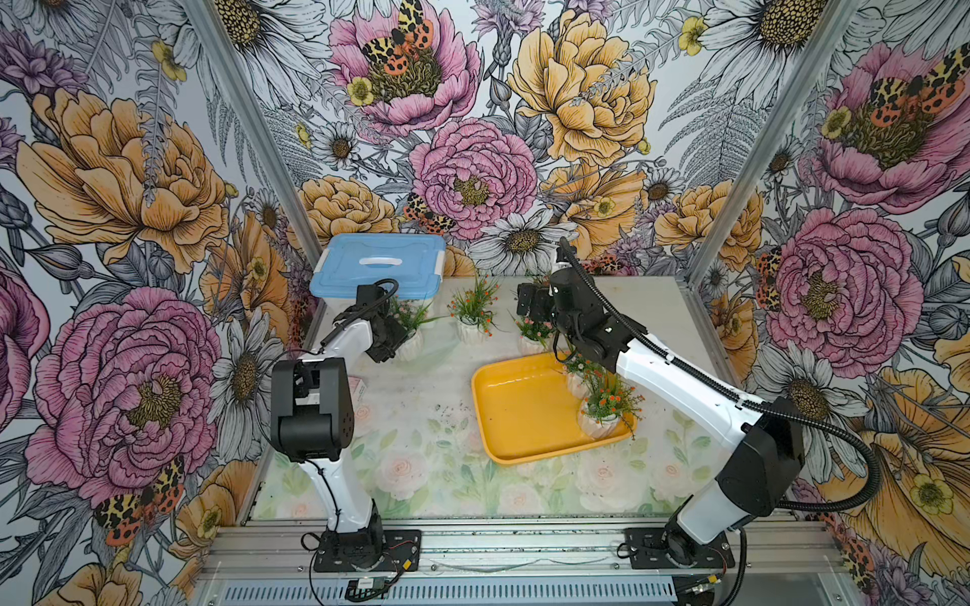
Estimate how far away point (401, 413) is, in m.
0.950
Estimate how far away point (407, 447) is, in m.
0.895
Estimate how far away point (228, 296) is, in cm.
81.5
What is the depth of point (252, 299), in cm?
89.4
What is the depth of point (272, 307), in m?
0.976
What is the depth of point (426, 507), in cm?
81.1
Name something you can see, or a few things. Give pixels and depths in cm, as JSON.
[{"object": "yellow plastic tray", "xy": [526, 410], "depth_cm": 94.7}]
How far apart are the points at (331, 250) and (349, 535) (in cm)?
72.2
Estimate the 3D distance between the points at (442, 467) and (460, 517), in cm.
11.0
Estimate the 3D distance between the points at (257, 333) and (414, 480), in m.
0.507
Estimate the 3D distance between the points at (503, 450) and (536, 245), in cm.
62.4
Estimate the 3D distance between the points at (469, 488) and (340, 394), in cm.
43.9
